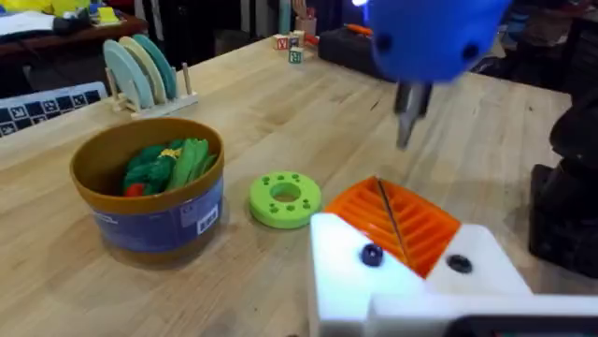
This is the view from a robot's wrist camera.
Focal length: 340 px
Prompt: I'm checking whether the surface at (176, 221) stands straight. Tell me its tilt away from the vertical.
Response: about 3°

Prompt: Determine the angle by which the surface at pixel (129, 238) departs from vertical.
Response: about 6°

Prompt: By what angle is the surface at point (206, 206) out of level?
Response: about 87°

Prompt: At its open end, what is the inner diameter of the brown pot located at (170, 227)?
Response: about 5.3 in

